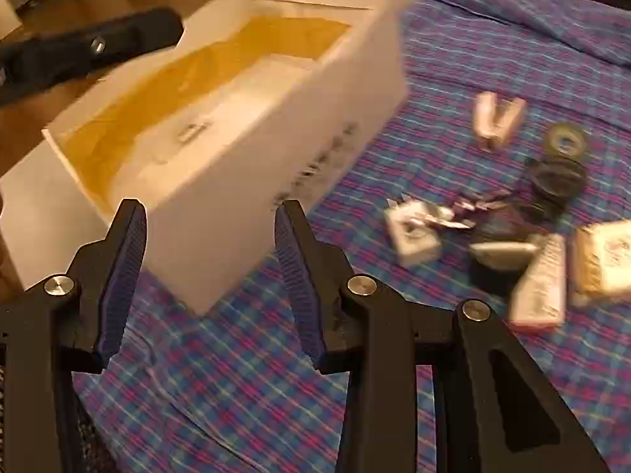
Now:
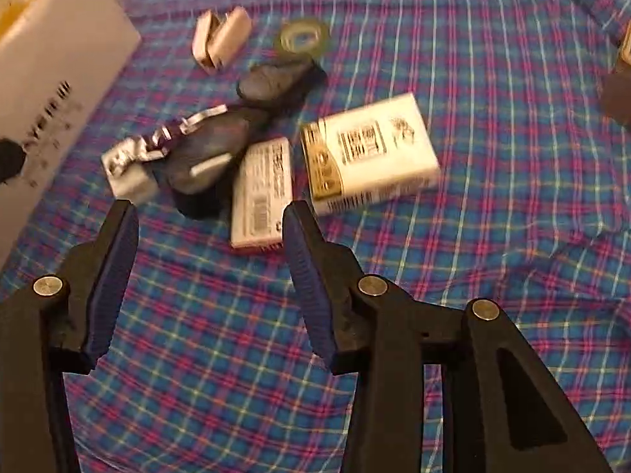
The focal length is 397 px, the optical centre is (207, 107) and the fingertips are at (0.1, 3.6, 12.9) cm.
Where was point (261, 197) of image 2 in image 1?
[540, 283]
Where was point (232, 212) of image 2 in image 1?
[513, 292]
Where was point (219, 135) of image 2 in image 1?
[515, 220]
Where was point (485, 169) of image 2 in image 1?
out of view
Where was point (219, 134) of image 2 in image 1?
[515, 218]
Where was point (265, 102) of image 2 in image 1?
[556, 199]
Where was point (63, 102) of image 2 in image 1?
[345, 142]
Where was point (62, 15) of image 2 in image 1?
[373, 54]
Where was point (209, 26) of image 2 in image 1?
[493, 107]
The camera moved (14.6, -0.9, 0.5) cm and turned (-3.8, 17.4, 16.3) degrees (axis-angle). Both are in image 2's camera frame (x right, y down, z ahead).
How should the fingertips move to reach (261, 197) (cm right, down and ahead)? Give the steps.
Match in image 1: (540, 283)
Lens distortion: too large to triangulate
Depth by eye ≈ 23.1 cm
Right of the camera = (x − centre x) × depth / focal length = (261 − 207) × 23.1 / 397 = 3.1 cm
Down from the camera = (y − centre y) × depth / focal length = (197 − 107) × 23.1 / 397 = 5.2 cm
From the fingertips = (right, down, depth) − fingertips = (3.1, 5.2, 23.1) − (0.1, 3.6, 12.9) = (3.0, 1.6, 10.2) cm
Would closing now pinch that exact spot? no
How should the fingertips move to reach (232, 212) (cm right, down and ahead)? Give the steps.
Match in image 1: (513, 292)
Lens distortion: too large to triangulate
Depth by eye ≈ 23.4 cm
Right of the camera = (x − centre x) × depth / focal length = (232 − 207) × 23.4 / 397 = 1.5 cm
Down from the camera = (y − centre y) × depth / focal length = (212 − 107) × 23.4 / 397 = 6.2 cm
From the fingertips = (right, down, depth) − fingertips = (1.5, 6.2, 23.4) − (0.1, 3.6, 12.9) = (1.4, 2.6, 10.5) cm
Would closing now pinch that exact spot? no
